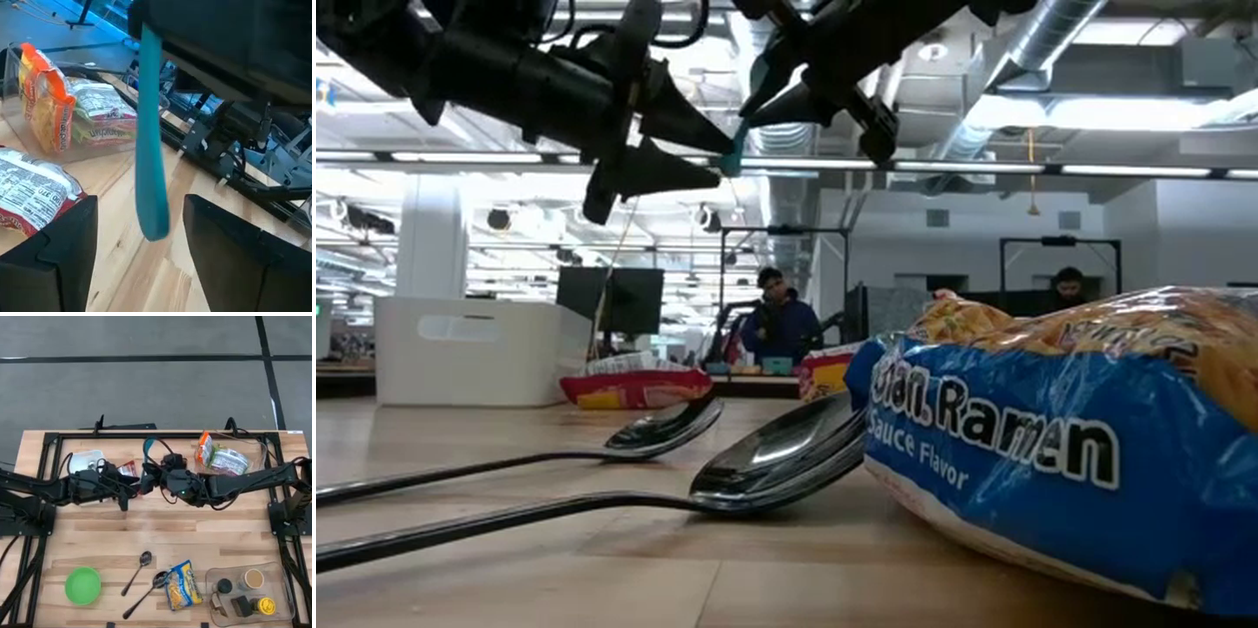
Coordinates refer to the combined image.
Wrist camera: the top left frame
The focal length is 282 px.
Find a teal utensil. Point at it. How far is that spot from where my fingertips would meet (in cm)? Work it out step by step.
Where the fingertips would meet: at (145, 208), depth ≈ 11.0 cm
Teal utensil: at (149, 130), depth ≈ 10.1 cm
Ahead = object depth − fingertip depth = 10.1 − 11.0 = -0.9 cm
Right of the fingertips ≈ 0.1 cm
Down from the fingertips ≈ -2.9 cm
Straight-line distance = √(ahead² + right² + down²) = √((-0.9)² + 0.1² + (-2.9)²) = 3.0 cm
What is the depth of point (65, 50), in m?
3.202
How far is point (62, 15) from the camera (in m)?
4.083
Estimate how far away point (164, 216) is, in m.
0.106
